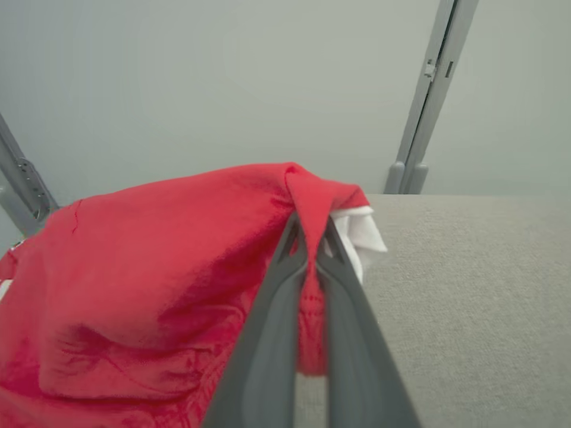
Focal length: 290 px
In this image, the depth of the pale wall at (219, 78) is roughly 61 centimetres.
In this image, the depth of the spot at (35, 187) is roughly 78 centimetres.
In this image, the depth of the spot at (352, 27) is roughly 55 centimetres.
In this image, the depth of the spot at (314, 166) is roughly 76 centimetres.
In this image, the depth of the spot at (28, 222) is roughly 70 centimetres.
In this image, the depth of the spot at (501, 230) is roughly 38 centimetres.
